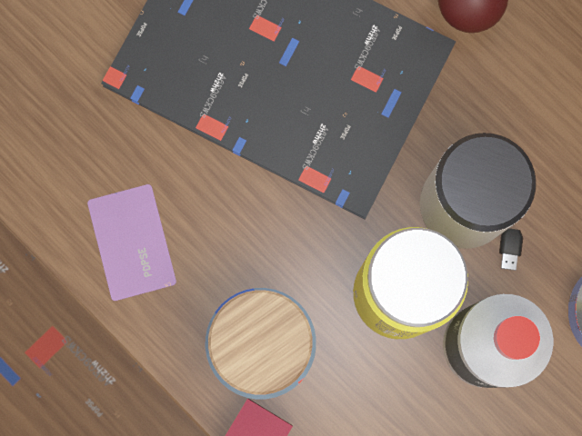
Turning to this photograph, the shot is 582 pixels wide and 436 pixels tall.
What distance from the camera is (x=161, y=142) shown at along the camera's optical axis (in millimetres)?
982

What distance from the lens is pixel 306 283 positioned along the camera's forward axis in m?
0.966

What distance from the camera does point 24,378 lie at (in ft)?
5.912

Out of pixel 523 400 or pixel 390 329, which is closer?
pixel 390 329

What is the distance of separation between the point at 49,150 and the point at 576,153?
1.429 ft

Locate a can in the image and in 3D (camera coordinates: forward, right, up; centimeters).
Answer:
(477, 190), at (86.7, 13.6, 2.0)

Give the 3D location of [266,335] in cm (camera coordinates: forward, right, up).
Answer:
(85.7, -1.7, -8.5)

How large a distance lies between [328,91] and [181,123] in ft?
0.407

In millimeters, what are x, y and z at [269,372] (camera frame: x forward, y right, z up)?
(853, -15, -111)

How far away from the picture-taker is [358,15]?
0.989 m

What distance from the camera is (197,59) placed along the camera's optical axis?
38.68 inches

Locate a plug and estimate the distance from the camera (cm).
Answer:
[510,248], 96.2 cm

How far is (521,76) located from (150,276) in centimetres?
35.0

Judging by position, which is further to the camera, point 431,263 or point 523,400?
point 523,400

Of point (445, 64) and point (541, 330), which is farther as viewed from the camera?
point (445, 64)

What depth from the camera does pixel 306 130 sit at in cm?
97.4

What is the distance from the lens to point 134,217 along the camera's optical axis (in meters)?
0.972

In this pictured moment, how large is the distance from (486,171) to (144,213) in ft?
0.933

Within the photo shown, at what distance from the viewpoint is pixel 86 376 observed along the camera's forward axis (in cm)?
180.3
